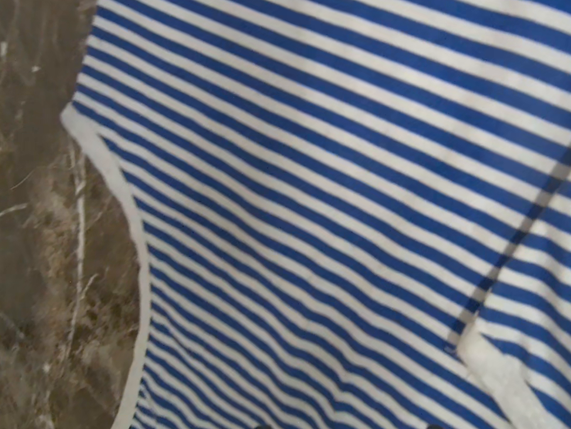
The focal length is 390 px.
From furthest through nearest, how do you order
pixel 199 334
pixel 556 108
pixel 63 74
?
1. pixel 63 74
2. pixel 199 334
3. pixel 556 108

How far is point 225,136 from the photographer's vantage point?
0.189 m

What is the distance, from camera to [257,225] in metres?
0.185

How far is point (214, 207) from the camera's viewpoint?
0.199 metres

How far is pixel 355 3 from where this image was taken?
0.146 meters

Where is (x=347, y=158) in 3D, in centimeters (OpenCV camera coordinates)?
(2.6, -2.1, 15.7)

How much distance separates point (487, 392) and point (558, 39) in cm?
11.8

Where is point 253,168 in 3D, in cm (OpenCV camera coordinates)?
(-1.3, -1.9, 18.2)

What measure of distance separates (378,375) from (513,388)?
0.053m

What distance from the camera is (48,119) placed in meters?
0.262

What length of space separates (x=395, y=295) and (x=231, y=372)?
0.331 feet

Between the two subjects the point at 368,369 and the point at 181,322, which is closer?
the point at 368,369

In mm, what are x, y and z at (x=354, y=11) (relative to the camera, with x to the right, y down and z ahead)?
(27, -71, 147)

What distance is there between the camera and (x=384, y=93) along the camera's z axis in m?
0.144

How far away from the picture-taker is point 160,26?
0.202 meters

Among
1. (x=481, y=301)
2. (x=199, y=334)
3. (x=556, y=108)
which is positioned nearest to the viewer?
(x=556, y=108)

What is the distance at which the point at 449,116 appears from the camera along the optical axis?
13.2 cm

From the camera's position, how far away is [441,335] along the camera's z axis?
0.476 feet

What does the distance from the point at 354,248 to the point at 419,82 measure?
0.065m

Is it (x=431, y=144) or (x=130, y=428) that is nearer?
(x=431, y=144)

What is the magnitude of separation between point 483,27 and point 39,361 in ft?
1.120

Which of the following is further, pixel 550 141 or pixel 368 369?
pixel 368 369

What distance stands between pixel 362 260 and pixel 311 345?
4.7 cm
